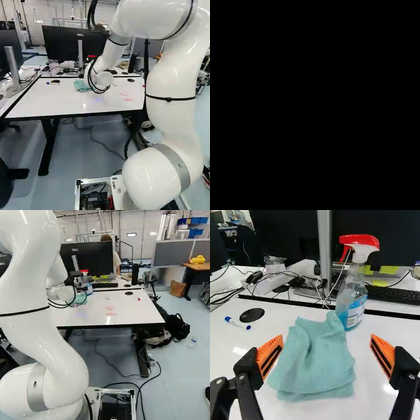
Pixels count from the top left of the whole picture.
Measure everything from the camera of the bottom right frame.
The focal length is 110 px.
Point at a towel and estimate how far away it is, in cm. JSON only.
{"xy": [311, 360], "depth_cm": 26.2}
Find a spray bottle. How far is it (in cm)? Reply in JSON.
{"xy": [351, 299], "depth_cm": 30.4}
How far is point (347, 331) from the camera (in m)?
0.37
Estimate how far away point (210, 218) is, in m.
0.49
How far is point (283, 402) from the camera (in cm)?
22.4
